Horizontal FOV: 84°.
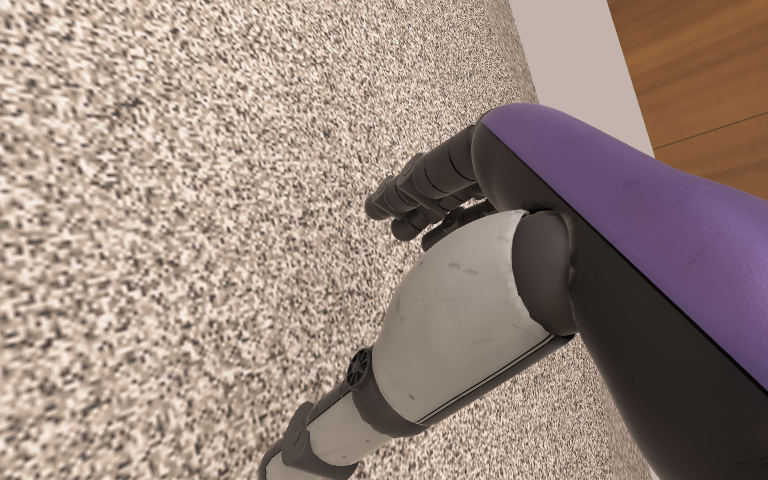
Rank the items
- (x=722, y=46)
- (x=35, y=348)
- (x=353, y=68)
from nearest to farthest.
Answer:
(x=35, y=348) → (x=353, y=68) → (x=722, y=46)

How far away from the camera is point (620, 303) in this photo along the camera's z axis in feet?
0.315

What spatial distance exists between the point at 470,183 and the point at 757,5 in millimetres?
4550

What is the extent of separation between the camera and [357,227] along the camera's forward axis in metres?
0.690

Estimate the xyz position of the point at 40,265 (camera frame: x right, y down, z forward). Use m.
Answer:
(-0.301, 0.022, 0.374)

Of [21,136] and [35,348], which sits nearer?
[35,348]

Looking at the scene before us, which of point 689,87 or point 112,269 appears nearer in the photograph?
point 112,269

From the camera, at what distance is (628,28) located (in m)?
3.849

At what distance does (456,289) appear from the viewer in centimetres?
13.2

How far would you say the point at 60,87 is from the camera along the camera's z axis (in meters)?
0.418

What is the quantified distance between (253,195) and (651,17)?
4.466 meters

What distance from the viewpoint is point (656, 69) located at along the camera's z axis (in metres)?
3.766

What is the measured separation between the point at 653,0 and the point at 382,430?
476.0 centimetres

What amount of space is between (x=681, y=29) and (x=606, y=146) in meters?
4.609

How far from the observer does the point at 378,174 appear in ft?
2.508

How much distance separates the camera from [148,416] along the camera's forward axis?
408mm

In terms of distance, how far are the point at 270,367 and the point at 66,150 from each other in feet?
1.021

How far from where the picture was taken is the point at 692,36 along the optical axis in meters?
3.581

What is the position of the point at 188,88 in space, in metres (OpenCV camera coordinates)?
(-0.239, -0.185, 0.522)

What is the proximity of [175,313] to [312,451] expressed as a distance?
31.9 cm

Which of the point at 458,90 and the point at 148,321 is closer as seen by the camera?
the point at 148,321

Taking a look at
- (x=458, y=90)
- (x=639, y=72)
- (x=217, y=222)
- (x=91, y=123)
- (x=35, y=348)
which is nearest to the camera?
(x=35, y=348)

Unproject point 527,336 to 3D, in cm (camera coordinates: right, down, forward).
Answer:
(4.2, 2.8, 12.6)
